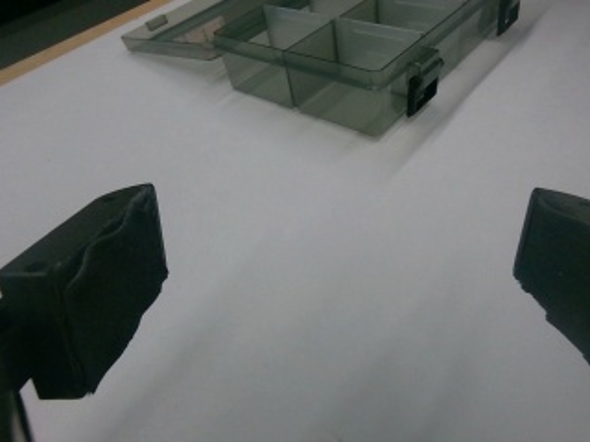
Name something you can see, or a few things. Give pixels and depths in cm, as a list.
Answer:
- box (354, 56): 25.2 cm

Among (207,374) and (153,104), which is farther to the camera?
(153,104)

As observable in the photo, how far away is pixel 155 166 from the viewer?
0.25 metres

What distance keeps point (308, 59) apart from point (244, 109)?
6.9 cm

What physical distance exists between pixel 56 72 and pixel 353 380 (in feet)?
1.23

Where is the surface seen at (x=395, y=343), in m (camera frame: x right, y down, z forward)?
(0.037, 0.045, 0.147)

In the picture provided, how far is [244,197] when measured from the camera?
0.21m

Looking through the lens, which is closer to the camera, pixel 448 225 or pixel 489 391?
pixel 489 391

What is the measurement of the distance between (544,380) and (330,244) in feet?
0.32

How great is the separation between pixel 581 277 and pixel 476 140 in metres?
0.16

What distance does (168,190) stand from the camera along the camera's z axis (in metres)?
0.23

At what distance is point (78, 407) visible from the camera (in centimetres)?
15.0

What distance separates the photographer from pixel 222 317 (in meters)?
0.17

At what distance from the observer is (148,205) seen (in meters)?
0.09

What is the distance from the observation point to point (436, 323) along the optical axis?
0.15 meters

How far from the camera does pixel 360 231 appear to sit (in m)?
0.19

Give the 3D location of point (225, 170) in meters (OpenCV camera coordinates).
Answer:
(-0.040, -0.029, 0.233)

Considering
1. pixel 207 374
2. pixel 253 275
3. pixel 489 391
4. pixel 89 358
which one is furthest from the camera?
pixel 253 275
